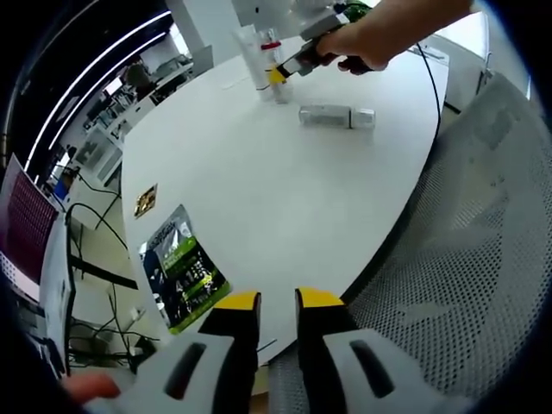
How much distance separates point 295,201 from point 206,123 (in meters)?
0.321

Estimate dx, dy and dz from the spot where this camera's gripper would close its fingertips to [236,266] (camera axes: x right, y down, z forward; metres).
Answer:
(-0.044, 0.015, 0.066)

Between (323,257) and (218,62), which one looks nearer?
(323,257)

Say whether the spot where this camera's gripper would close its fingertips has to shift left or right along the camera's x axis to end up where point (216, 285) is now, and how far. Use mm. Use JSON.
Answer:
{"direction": "left", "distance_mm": 68}

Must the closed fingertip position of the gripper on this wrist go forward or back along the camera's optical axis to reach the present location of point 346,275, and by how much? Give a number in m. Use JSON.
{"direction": "forward", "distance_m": 0.035}

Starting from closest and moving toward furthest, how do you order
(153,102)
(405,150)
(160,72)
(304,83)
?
(405,150), (304,83), (153,102), (160,72)

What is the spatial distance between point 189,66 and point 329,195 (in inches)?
104.43

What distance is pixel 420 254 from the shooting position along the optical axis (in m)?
0.143

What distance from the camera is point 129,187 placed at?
357 mm

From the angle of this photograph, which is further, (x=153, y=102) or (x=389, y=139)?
(x=153, y=102)

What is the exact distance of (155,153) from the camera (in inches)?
15.56

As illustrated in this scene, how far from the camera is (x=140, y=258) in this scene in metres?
0.232

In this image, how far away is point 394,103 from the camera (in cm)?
27.0

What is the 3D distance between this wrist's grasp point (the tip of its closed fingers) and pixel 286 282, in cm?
5.3

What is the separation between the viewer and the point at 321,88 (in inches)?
13.57

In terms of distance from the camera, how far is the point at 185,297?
7.14 inches

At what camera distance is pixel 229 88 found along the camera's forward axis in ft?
1.582

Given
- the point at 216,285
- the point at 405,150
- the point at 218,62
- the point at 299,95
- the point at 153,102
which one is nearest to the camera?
the point at 216,285

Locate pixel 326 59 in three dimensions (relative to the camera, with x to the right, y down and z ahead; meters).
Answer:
(0.072, -0.224, 0.202)

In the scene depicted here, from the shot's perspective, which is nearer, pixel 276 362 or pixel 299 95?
pixel 276 362

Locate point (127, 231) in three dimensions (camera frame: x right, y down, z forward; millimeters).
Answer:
(-313, 50, 275)

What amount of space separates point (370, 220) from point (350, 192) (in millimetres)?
41

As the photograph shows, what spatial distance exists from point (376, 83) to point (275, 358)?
552mm

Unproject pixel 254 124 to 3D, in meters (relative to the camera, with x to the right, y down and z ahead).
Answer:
(-0.048, -0.157, 0.319)

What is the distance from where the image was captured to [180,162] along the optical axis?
32.4 cm

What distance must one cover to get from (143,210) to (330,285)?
350mm

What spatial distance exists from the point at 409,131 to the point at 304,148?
7.33 inches
